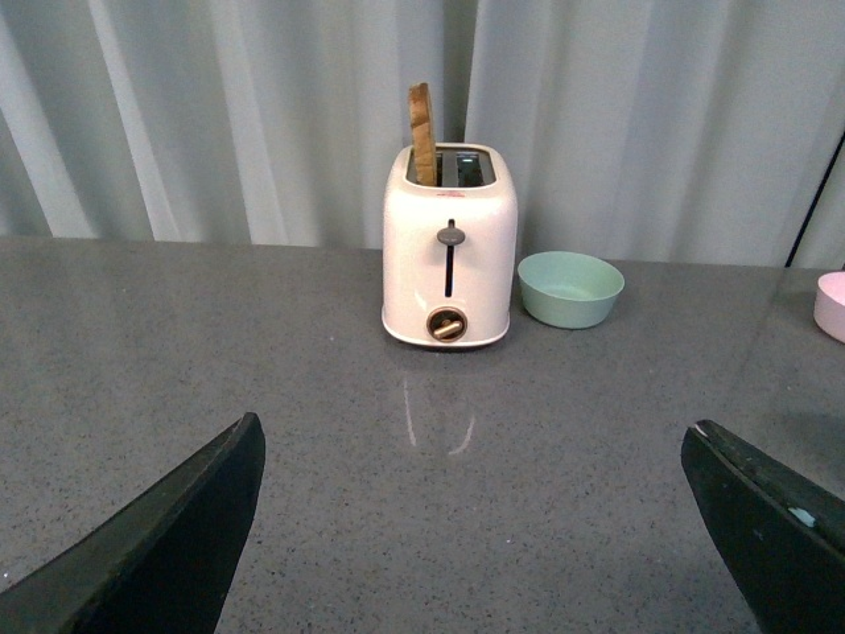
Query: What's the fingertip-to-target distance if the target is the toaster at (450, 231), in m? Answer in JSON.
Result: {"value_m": 0.360}
